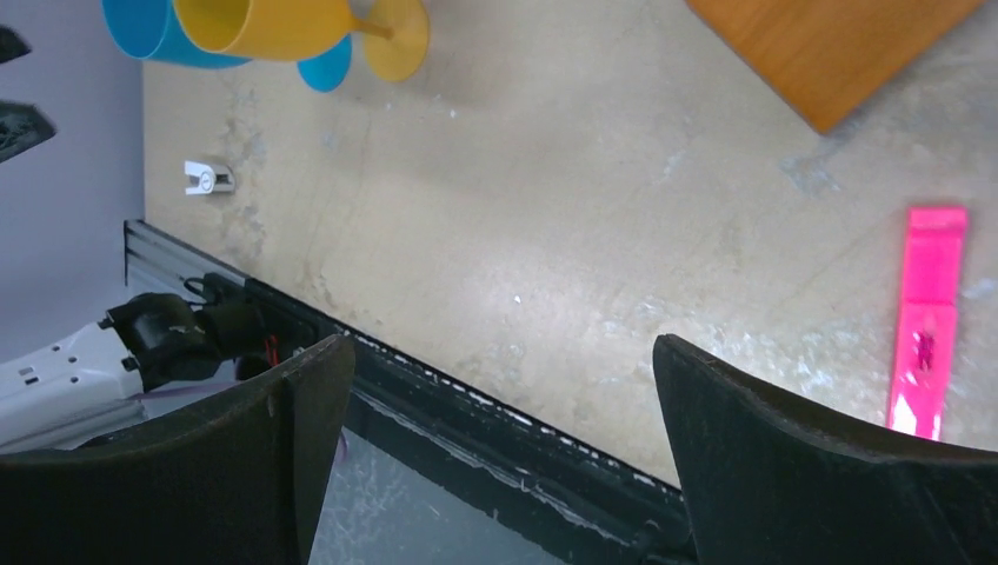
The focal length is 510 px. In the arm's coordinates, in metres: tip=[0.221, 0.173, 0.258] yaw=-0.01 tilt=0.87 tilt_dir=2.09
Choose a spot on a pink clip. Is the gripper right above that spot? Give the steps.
Pink clip: at (937, 224)
Where the gripper would land: (685, 258)
Error right in the picture ~ 0.136 m
Error up in the picture ~ 0.028 m
Picture right, in the arm's axes = (cos(yaw), sin(yaw)) = (cos(-0.01), sin(-0.01)) = (1.000, -0.010)
Picture up, in the arm's axes = (-sin(yaw), cos(yaw)) = (0.010, 1.000)
Move = error right * picture right + error up * picture up = 0.136 * (1.000, -0.010) + 0.028 * (0.010, 1.000) = (0.136, 0.027) m
Target = tip + move = (0.221, 0.173) + (0.136, 0.027) = (0.357, 0.200) m
Distance to move = sqrt(0.136**2 + 0.027**2) = 0.139 m
Lined up (within 0.02 m)? 0.139 >= 0.02, so no
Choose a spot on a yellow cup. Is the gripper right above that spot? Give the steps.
Yellow cup: at (279, 30)
Where the gripper would land: (685, 258)
Error right in the picture ~ -0.221 m
Error up in the picture ~ 0.147 m
Picture right, in the arm's axes = (cos(yaw), sin(yaw)) = (cos(-0.01), sin(-0.01)) = (1.000, -0.010)
Picture up, in the arm's axes = (-sin(yaw), cos(yaw)) = (0.010, 1.000)
Move = error right * picture right + error up * picture up = -0.221 * (1.000, -0.010) + 0.147 * (0.010, 1.000) = (-0.220, 0.149) m
Target = tip + move = (0.221, 0.173) + (-0.220, 0.149) = (0.001, 0.322) m
Distance to move = sqrt((-0.220)**2 + 0.149**2) = 0.266 m
Lined up (within 0.02 m)? 0.266 >= 0.02, so no
